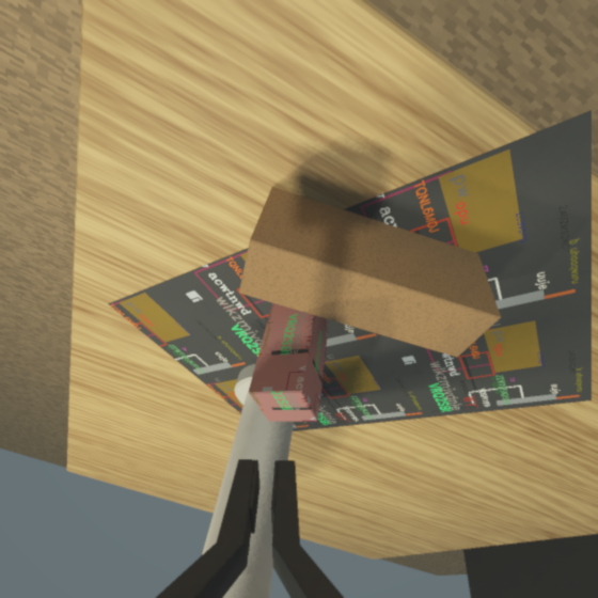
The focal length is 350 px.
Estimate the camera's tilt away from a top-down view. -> 46°
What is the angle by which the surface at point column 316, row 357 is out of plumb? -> 0°
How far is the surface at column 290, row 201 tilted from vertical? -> 0°
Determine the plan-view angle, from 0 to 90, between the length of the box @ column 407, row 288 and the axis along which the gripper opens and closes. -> 15°
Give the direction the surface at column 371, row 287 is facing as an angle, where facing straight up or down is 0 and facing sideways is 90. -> 0°
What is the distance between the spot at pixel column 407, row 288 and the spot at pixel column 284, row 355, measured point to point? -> 3.3 in
